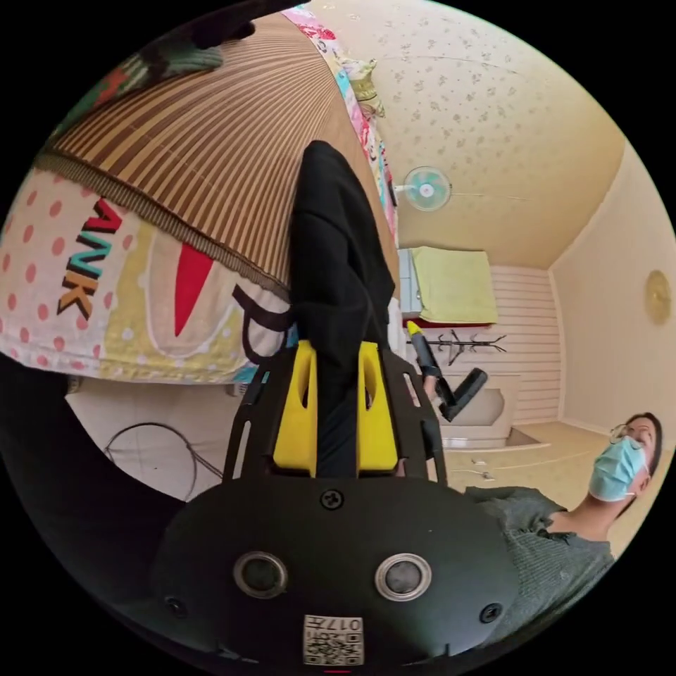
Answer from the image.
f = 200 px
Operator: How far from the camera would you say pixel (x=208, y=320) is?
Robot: 139mm
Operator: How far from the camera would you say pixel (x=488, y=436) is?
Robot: 2261mm
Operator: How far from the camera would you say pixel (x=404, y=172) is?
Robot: 1438mm
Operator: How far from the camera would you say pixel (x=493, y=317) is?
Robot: 2232mm
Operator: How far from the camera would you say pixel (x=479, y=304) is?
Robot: 2299mm
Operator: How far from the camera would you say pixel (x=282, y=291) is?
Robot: 213mm
